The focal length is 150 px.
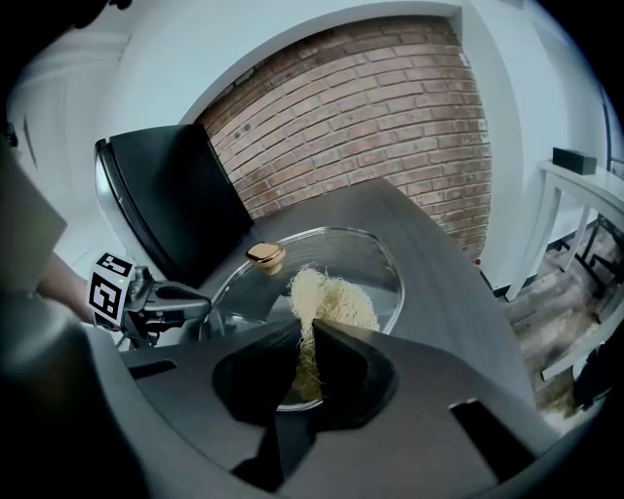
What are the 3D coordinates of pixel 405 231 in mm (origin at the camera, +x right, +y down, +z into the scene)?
(152, -24, 212)

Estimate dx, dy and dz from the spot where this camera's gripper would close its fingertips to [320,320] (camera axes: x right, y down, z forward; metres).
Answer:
(0.014, 0.001, -0.007)

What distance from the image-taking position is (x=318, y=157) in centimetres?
57.6

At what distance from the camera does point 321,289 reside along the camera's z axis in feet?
0.38

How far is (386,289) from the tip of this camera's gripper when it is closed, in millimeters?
97

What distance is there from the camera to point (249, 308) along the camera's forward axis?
0.20 m

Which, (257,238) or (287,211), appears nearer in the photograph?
(257,238)

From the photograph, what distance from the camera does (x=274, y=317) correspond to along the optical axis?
0.17 meters

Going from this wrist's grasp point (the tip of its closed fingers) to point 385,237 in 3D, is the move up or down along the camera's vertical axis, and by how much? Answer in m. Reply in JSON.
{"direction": "up", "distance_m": 0.067}

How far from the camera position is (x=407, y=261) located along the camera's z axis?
0.16m

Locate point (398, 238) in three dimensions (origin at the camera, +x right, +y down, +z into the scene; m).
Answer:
(0.134, -0.012, 0.205)

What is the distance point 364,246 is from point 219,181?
0.53m

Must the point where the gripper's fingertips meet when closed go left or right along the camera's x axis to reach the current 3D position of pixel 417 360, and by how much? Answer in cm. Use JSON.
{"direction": "right", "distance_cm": 5.0}

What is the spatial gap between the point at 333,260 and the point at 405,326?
0.14 m

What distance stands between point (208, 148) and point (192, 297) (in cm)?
52.2

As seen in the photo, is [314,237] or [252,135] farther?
[252,135]

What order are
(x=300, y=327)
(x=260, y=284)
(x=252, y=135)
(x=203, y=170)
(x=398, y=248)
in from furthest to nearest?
1. (x=252, y=135)
2. (x=203, y=170)
3. (x=260, y=284)
4. (x=398, y=248)
5. (x=300, y=327)

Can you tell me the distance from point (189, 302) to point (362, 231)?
1.013 ft

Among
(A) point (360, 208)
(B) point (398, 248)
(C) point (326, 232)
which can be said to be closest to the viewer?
(B) point (398, 248)

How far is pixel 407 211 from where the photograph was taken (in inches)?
10.02

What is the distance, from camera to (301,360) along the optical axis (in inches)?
3.88

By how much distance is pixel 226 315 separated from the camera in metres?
0.20

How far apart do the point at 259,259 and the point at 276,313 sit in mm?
71

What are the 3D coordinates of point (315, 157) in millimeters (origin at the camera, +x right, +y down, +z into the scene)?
(21, -384, 578)

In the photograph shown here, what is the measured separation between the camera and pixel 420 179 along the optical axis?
1.694 feet

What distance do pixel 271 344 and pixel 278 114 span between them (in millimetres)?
765

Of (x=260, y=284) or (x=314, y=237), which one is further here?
(x=314, y=237)
